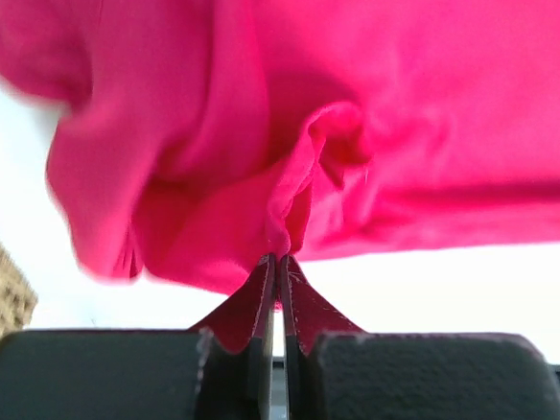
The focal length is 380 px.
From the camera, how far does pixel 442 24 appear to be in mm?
158

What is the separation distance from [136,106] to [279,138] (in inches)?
2.70

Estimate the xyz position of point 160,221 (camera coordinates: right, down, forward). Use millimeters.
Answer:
(-60, 6, 188)

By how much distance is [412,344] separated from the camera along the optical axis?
0.032 m

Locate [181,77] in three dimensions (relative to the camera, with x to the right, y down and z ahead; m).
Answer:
(-0.037, -0.050, 0.141)

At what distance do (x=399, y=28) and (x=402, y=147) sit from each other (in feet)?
0.208

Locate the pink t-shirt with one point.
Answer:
(290, 219)

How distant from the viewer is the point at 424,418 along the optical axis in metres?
0.028

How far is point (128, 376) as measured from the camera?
0.031 m

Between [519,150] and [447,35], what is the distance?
86 millimetres

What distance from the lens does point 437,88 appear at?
17.9 cm

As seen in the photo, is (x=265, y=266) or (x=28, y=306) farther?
(x=28, y=306)

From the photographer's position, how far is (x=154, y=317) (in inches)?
13.97

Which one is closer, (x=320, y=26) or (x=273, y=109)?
(x=320, y=26)

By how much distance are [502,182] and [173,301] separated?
0.271 meters

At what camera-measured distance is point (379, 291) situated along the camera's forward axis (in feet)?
1.068

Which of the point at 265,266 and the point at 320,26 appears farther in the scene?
the point at 320,26

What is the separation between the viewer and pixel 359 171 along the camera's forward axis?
19.8 cm
